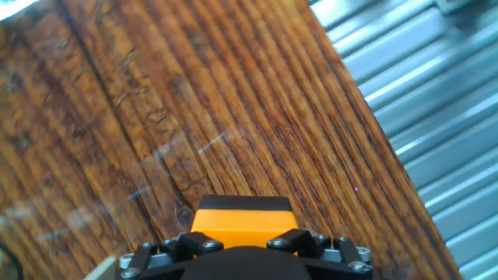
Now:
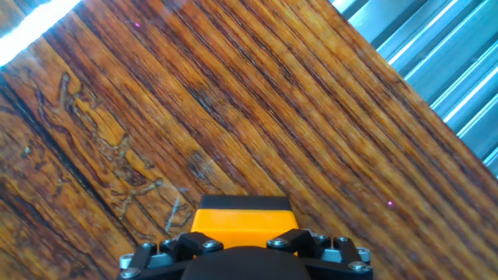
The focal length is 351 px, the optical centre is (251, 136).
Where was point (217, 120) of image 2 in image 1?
[199, 56]
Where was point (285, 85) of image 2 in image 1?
[254, 43]
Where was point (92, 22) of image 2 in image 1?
out of view
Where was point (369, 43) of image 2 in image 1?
[324, 27]
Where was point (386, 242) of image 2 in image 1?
[297, 175]
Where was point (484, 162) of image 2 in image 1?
[387, 138]
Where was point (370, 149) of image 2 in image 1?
[304, 106]
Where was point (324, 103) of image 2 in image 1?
[280, 63]
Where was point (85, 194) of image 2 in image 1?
[97, 83]
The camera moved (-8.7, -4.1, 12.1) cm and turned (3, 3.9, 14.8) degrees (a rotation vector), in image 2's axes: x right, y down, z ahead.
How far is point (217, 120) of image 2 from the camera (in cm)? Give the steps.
In image 1: (199, 56)
Lens distortion: small
Without the rotation = (199, 56) rotated by (-3, -3.9, -14.8) degrees = (159, 93)
Disparity in x = 159 - 217 = -58 px
Pixels from centre = 159 - 251 = -92 px
Depth = (focal length * move right - pixels from centre * move ahead) / disparity = (351 * (-8.7) - (-92) * 12.1) / (-58) = (-3053.7 - (-1113.2)) / (-58) = -1940.5 / (-58) = 33.5 cm
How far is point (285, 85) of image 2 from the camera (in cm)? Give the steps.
In image 1: (254, 43)
Lens distortion: small
Without the rotation = (254, 43) rotated by (-3, -3.9, -14.8) degrees = (209, 67)
Disparity in x = 209 - 285 = -76 px
Pixels from centre = 209 - 251 = -42 px
Depth = (focal length * move right - pixels from centre * move ahead) / disparity = (351 * (-8.7) - (-42) * 12.1) / (-76) = (-3053.7 - (-508.2)) / (-76) = -2545.5 / (-76) = 33.5 cm
